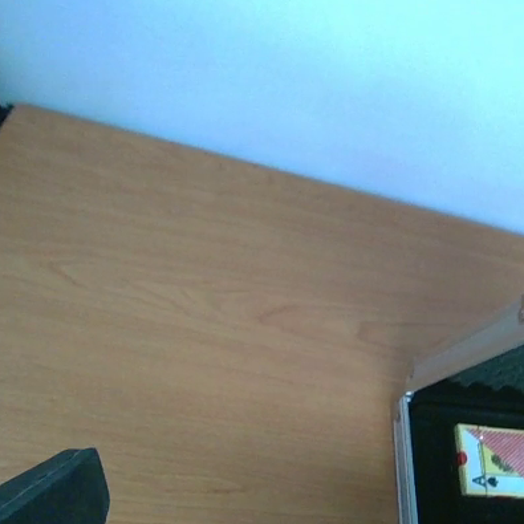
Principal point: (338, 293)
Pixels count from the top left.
Input: Assuming camera axes x right, y down, z forward, what's the position vector of the red-backed card deck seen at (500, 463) with respect to the gripper fingertips, in centimetres?
Output: [15.5, 12.9, 40.0]
